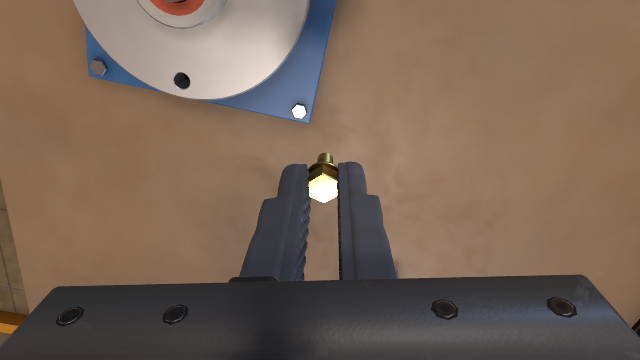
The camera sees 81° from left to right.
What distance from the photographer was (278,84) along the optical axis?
0.25 m

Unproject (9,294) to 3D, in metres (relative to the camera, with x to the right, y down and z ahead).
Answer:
(-1.296, 0.478, 1.553)

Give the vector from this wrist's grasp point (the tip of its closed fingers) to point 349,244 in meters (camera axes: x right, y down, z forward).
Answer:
(0.007, 0.017, -0.056)

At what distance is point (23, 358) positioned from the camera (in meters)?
0.06

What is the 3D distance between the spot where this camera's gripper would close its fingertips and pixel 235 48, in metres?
0.09

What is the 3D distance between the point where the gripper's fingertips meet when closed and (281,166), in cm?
12.8

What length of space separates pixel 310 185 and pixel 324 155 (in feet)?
0.09

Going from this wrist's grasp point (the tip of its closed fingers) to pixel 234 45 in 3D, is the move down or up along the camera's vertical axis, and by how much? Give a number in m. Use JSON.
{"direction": "up", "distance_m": 0.073}

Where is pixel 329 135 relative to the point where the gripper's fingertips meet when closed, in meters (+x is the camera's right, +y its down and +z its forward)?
(0.005, -0.034, 0.111)

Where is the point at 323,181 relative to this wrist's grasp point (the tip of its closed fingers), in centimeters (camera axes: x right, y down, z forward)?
(0.0, -0.1, -0.8)

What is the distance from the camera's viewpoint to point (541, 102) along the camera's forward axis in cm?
25.8

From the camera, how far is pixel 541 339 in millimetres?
61

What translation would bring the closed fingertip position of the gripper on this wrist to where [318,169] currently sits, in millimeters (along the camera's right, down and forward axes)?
(-2, -6, -4)

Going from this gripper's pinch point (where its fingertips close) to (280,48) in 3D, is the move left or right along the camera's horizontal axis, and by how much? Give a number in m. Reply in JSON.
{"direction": "left", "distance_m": 0.023}

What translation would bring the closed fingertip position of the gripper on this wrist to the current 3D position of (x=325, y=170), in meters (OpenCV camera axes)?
(0.001, -0.005, -0.006)

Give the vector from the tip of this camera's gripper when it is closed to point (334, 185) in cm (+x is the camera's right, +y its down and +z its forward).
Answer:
(0.4, 0.1, -0.7)

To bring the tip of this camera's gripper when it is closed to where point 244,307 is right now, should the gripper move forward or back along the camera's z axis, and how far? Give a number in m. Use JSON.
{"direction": "back", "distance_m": 0.093}

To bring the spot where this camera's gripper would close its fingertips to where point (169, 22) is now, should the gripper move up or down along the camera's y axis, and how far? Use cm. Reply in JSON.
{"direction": "up", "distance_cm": 7.7}
